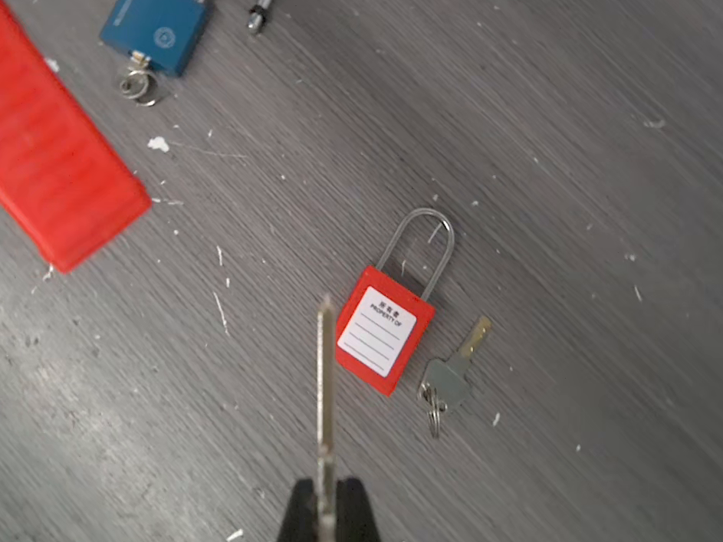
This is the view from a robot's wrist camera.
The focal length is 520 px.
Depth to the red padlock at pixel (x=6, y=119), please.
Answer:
8.0 cm
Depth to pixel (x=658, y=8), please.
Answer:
29.9 cm
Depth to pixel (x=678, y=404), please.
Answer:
28.5 cm
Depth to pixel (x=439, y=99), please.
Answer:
28.1 cm
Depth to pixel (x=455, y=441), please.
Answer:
27.1 cm
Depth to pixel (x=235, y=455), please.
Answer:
25.9 cm
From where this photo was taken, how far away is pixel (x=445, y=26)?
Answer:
28.4 cm
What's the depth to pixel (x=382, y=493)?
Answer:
26.6 cm
